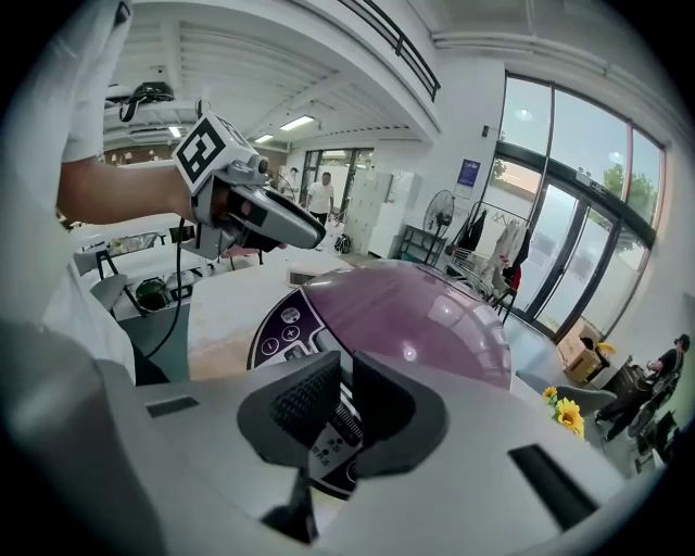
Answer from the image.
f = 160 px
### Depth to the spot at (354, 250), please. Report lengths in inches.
147.7

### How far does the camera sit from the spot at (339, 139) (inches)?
152.2

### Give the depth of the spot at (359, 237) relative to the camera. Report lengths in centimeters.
357.8

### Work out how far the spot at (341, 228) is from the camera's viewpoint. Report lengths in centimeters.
435.1

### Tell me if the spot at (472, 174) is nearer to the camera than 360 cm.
Yes.

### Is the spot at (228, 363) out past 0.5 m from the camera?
No.

